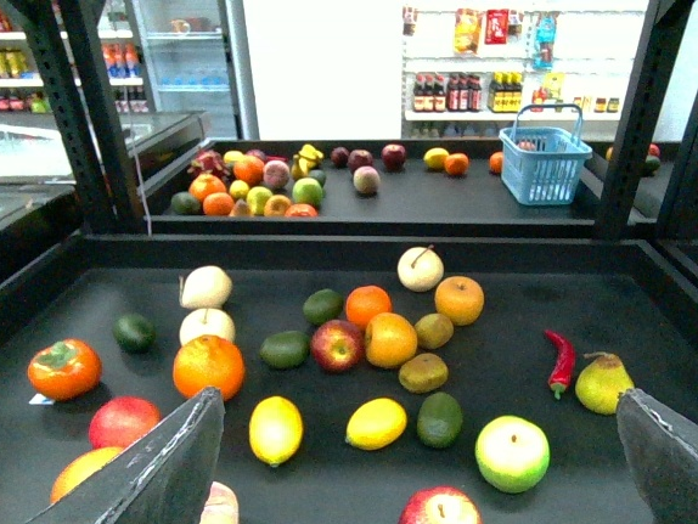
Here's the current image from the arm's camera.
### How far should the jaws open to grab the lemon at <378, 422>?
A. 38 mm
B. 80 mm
B

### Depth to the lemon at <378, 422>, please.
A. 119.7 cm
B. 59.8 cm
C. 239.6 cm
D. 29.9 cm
B

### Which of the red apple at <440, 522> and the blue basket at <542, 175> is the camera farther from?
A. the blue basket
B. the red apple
A

